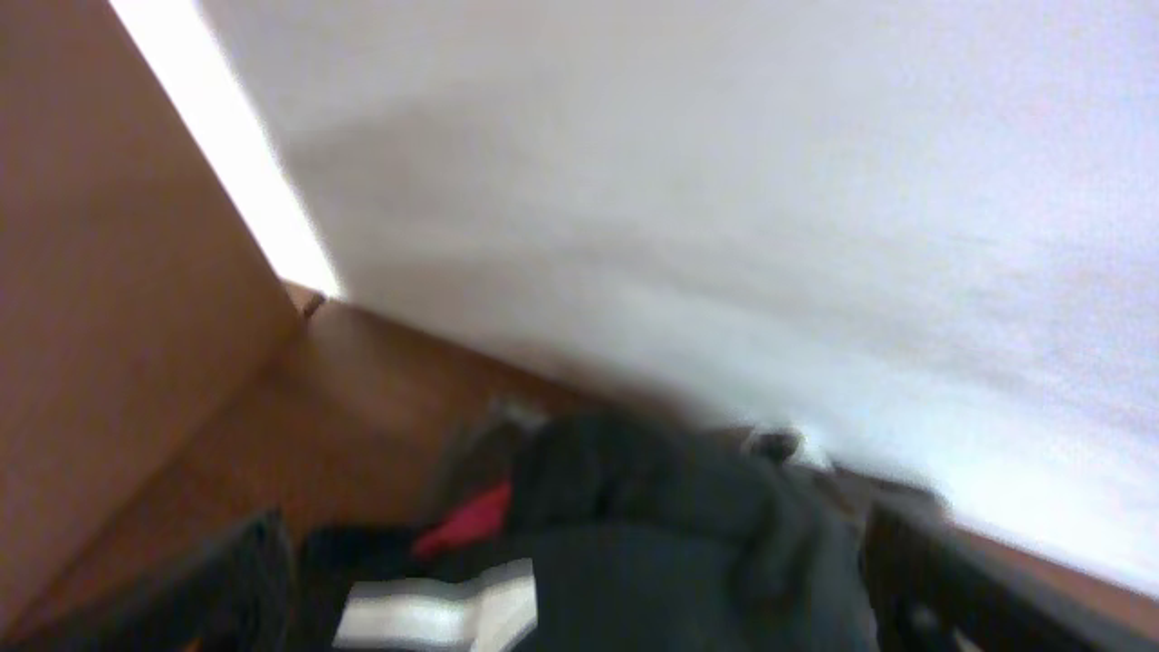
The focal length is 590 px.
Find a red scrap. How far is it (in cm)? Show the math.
Pixel: (468, 522)
Edge pixels: (415, 555), (509, 500)
Size in pixels = √((509 − 415)² + (555 − 500)²) = 109 px
Actual size ≈ 4.7 cm
Depth = focal length × actual size / size in pixels = 590 × 4.7 / 109 = 25.4 cm
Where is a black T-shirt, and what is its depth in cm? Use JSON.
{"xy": [670, 517], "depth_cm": 22.9}
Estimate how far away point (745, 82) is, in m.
0.200
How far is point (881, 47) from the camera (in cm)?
17.5
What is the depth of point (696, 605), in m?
0.213
